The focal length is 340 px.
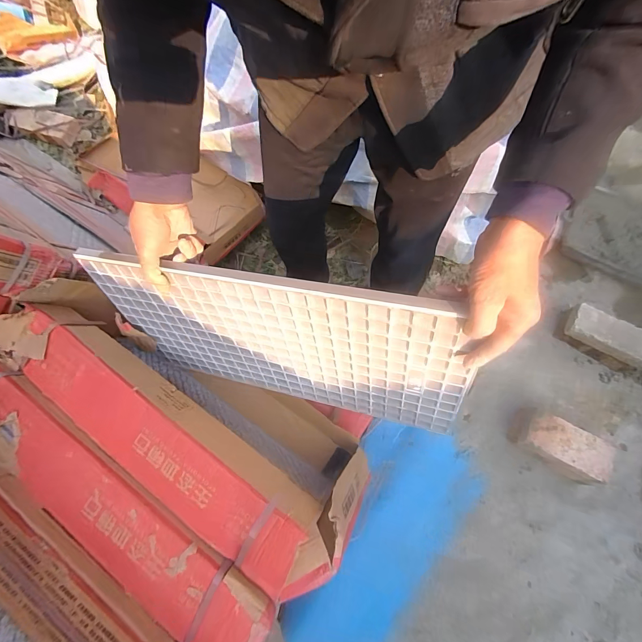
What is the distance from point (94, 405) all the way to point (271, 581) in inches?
13.73

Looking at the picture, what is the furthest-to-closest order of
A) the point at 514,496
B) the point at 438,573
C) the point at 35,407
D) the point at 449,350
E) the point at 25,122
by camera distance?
the point at 25,122
the point at 514,496
the point at 438,573
the point at 35,407
the point at 449,350

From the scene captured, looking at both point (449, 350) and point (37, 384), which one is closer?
point (449, 350)

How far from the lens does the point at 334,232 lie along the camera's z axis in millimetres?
1356

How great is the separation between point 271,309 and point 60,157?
1.508m

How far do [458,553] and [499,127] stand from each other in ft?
3.414

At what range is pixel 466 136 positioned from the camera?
492 millimetres

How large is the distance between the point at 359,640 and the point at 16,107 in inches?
86.34

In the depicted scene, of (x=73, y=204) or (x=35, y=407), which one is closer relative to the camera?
(x=35, y=407)

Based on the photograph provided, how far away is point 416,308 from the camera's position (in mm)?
374

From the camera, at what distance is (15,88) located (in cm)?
141.2

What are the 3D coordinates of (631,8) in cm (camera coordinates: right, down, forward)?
(22.7, -22.9, 24.9)

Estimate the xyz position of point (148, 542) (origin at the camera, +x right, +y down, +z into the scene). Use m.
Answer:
(-0.224, 0.287, 0.439)

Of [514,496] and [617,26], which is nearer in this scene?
[617,26]

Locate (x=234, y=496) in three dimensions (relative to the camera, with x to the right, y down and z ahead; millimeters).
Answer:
(-113, 229, 444)

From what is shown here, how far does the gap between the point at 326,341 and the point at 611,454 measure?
40.28 inches

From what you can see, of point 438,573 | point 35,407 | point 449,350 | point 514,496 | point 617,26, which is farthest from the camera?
point 514,496

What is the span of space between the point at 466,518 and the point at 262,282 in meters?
0.973

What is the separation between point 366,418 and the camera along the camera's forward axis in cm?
77.7

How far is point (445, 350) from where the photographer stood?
0.409m

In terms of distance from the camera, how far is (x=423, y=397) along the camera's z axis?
508 mm

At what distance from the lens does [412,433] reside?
1054 millimetres

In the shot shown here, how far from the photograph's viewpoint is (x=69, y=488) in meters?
0.467
